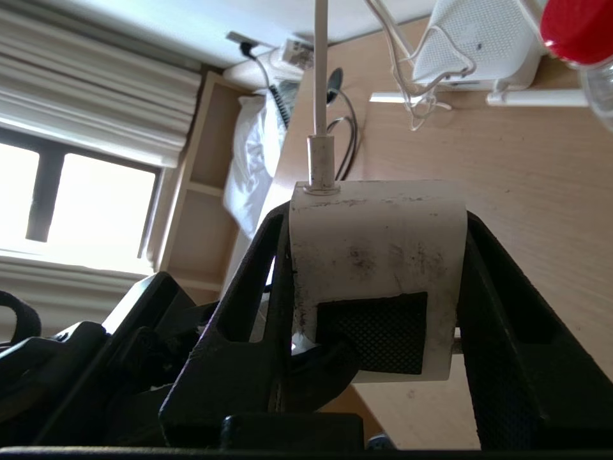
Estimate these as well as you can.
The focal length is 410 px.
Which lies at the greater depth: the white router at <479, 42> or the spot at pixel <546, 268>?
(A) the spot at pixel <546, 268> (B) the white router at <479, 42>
(B)

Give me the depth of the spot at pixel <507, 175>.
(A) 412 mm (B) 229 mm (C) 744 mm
(A)

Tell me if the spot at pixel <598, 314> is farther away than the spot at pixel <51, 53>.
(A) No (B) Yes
(A)

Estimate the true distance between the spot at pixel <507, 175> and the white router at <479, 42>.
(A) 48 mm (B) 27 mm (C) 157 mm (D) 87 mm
(C)

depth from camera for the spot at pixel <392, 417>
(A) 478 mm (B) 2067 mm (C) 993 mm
(A)

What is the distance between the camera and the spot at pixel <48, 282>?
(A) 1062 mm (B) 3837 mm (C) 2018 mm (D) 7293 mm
(C)

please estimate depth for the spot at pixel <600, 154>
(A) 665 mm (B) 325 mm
(B)

